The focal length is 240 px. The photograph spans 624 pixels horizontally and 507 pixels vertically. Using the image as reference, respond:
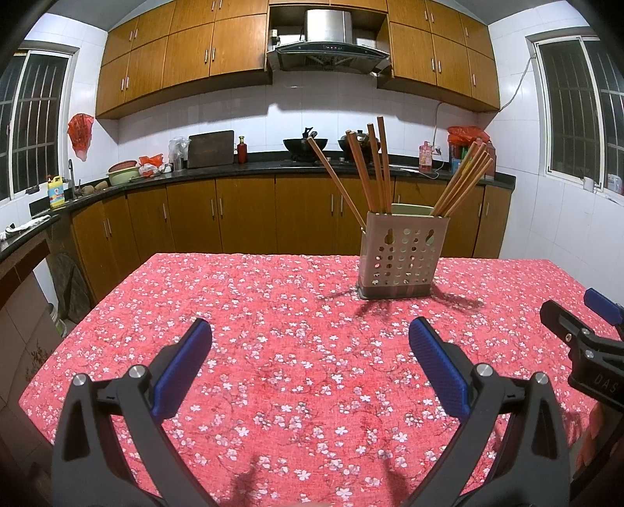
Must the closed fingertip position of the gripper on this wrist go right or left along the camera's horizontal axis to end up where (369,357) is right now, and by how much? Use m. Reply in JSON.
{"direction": "right", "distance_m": 0.071}

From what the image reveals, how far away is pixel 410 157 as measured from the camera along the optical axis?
188.2cm

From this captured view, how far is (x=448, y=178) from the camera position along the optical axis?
1416mm

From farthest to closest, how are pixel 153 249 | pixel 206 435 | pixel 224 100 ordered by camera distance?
pixel 224 100, pixel 153 249, pixel 206 435

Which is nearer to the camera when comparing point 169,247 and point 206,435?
point 206,435

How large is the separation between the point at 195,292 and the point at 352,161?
1.507m

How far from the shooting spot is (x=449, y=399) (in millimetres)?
61

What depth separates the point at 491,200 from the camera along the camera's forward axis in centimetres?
148.3

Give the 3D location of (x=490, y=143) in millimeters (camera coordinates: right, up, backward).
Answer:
(1626, 1008, -1544)

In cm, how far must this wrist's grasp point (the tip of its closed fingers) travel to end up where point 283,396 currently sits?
14.1

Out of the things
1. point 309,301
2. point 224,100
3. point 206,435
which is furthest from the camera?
point 224,100

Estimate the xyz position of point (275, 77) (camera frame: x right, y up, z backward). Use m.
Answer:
(-0.300, 1.474, -1.589)

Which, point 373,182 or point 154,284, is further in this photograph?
point 373,182

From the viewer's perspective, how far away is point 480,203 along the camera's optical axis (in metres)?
1.492

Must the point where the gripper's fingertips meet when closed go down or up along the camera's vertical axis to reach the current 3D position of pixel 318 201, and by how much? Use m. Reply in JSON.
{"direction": "up", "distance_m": 0.361}

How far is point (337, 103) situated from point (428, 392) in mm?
2051

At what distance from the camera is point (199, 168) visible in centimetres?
166.0

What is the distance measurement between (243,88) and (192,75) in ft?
1.638

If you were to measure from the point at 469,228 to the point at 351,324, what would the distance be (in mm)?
1752

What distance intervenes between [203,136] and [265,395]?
2.062 m

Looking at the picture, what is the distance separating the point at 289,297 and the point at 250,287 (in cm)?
7.5

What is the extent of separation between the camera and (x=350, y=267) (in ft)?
1.561

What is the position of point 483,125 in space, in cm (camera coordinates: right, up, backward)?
(170.1, 127.7, -165.5)

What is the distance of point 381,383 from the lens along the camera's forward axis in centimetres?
22.7

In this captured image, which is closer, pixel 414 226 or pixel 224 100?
pixel 414 226

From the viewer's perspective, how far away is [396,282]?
0.371 meters

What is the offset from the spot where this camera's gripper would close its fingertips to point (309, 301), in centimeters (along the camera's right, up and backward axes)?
(-0.2, -4.0, -24.3)
